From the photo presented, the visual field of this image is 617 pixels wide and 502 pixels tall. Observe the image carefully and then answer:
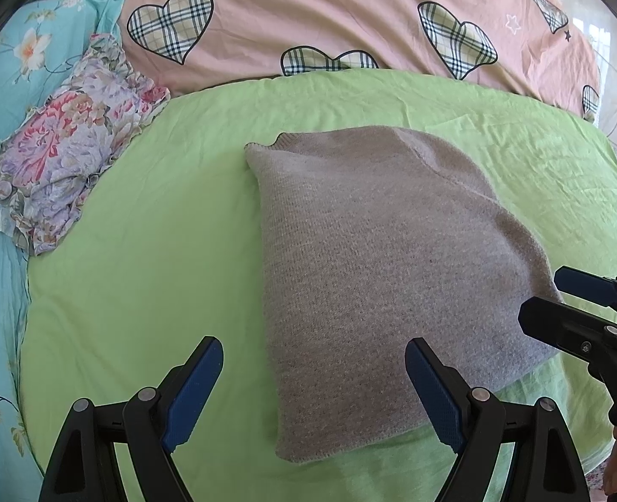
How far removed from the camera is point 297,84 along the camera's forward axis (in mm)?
434

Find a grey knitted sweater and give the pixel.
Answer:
(374, 272)

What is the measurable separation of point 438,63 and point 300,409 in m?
0.653

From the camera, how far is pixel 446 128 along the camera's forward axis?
36.6cm

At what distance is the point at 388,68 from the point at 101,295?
63.2 cm

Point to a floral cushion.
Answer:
[59, 174]

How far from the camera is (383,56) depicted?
0.424 metres

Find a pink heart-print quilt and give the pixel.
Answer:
(353, 20)

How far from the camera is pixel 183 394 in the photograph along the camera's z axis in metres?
0.069

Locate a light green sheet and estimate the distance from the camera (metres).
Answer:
(157, 246), 0.250 metres

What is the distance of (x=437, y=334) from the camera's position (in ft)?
0.446

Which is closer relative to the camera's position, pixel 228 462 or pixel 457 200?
pixel 228 462

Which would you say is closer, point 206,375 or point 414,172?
point 206,375

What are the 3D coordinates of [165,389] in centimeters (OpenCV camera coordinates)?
(-4.7, 4.4, 6.8)

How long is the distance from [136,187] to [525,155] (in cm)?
63.7

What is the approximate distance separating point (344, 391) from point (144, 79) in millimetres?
677

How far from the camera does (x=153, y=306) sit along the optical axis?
20.5 centimetres

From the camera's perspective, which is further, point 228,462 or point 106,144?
point 106,144

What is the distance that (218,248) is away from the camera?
242 mm

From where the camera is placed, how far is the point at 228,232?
9.99 inches

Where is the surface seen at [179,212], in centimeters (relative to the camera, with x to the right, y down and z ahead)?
(-15.0, -4.7, 28.0)
